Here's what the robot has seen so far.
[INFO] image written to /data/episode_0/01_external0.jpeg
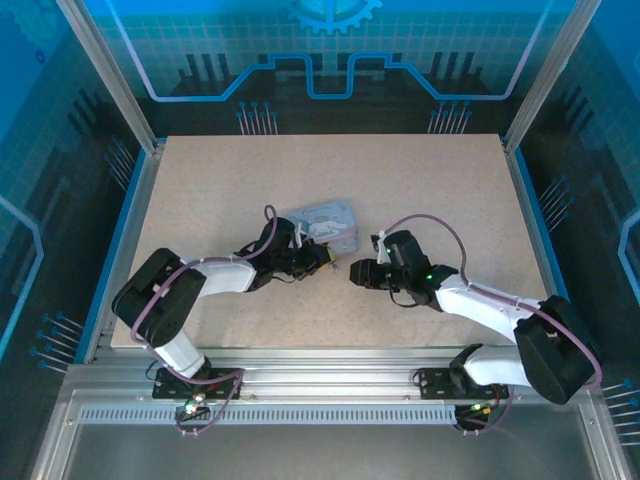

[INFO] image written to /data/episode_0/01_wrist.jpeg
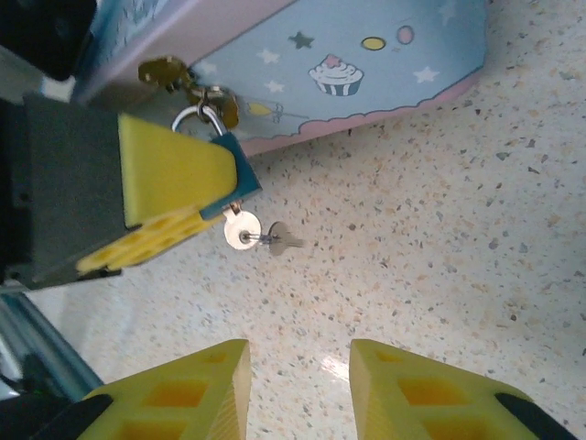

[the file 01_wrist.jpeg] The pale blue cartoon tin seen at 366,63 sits 10.8 cm from the camera.
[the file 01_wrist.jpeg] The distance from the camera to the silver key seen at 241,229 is 13.2 cm.
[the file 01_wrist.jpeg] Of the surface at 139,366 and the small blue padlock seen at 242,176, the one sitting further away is the surface at 139,366.
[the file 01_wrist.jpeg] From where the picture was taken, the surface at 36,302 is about 46.7 cm away.
